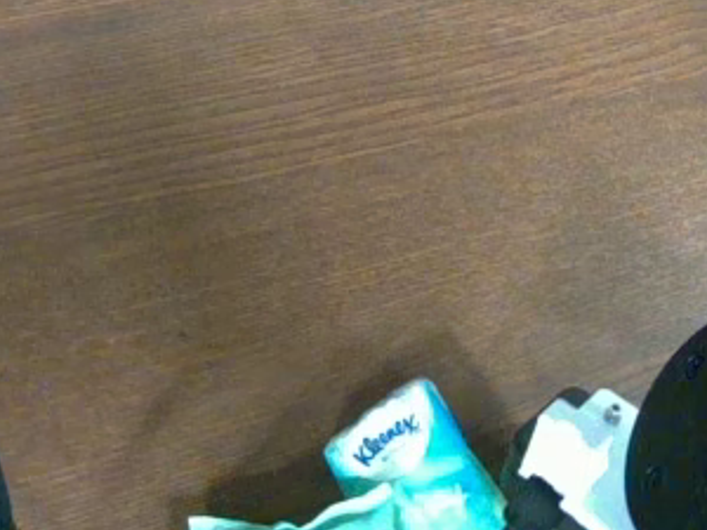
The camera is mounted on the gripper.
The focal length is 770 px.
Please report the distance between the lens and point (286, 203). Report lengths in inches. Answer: 14.2 in
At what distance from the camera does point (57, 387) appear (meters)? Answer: 0.340 m
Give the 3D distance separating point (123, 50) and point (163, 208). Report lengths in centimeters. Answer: 8.3 cm
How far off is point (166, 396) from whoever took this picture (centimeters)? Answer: 34.1 cm
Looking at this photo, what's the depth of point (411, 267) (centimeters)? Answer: 35.6 cm
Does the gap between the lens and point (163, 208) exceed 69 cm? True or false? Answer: false
